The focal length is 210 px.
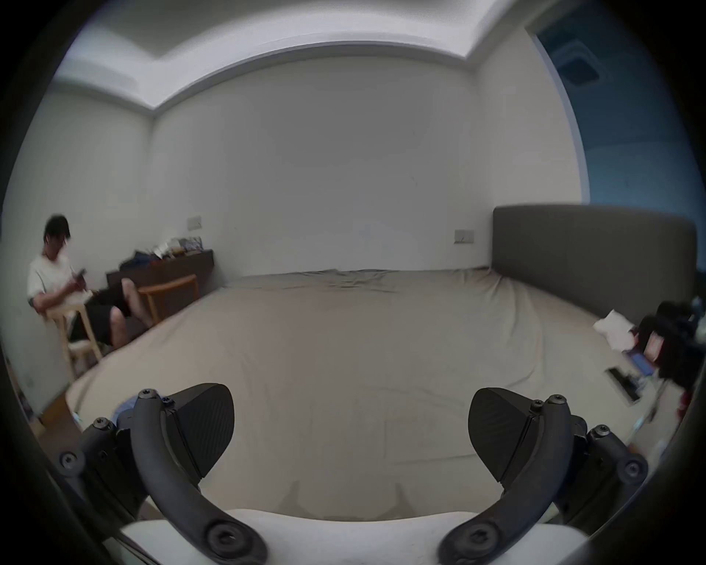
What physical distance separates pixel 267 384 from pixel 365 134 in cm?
156.1

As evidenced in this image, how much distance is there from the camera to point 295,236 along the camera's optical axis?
145.0 cm

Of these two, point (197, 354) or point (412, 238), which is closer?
point (197, 354)

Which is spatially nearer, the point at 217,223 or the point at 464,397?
the point at 464,397

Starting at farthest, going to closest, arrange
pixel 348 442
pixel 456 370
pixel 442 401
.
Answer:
pixel 456 370, pixel 442 401, pixel 348 442

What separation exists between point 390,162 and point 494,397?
1.541m

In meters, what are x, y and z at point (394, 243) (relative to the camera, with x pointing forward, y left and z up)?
(1.456, -0.292, 0.284)

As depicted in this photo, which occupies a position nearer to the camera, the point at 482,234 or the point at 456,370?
the point at 456,370

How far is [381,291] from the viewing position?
1.017 metres

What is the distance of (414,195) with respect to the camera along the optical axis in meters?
1.360

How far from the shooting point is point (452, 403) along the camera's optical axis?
1.091 feet

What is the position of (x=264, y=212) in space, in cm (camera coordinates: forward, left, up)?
(140.2, 65.9, 52.9)

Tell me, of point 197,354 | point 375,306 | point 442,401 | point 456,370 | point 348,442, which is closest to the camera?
point 348,442

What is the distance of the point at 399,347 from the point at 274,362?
0.334 metres

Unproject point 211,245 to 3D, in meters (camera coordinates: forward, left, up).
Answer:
(1.463, 1.175, 0.318)

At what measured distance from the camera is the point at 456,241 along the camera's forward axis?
143.5cm

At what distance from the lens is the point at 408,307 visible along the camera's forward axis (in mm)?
815

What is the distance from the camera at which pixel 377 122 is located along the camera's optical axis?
3.994 ft

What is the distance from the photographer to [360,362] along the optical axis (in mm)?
494

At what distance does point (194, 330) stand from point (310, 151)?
1331mm

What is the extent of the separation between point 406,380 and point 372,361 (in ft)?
0.347

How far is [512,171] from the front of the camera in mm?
1046

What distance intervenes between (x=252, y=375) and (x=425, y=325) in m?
0.538
